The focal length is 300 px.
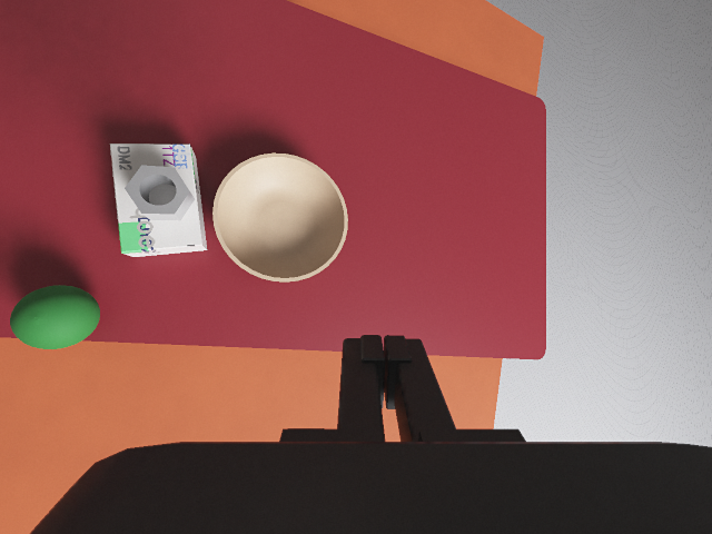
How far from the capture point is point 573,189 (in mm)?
1604

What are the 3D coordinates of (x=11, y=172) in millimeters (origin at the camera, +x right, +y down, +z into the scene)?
(-236, -64, 203)

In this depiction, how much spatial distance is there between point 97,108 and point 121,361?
0.618 ft

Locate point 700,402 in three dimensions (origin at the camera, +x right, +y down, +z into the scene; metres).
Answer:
(2.033, 0.798, 1.751)

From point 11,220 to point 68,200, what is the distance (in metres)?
0.034

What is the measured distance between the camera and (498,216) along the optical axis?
13.05 inches

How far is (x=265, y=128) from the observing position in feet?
0.854

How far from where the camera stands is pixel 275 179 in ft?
0.813

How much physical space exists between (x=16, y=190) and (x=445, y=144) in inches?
14.08

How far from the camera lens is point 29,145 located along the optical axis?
0.208 metres

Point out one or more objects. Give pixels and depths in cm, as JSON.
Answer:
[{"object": "box", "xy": [145, 229], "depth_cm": 20.4}, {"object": "ball", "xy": [55, 317], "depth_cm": 17.2}, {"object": "bowl", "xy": [280, 217], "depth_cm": 25.2}, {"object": "nut", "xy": [150, 181], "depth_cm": 20.0}]

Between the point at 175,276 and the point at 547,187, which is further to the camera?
the point at 547,187

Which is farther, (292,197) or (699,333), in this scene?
(699,333)

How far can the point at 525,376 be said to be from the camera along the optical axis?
4.510ft

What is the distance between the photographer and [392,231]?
0.946ft

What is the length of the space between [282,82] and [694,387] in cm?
268.8

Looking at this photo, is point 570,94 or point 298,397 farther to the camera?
point 570,94

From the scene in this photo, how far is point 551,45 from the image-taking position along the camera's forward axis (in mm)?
1670
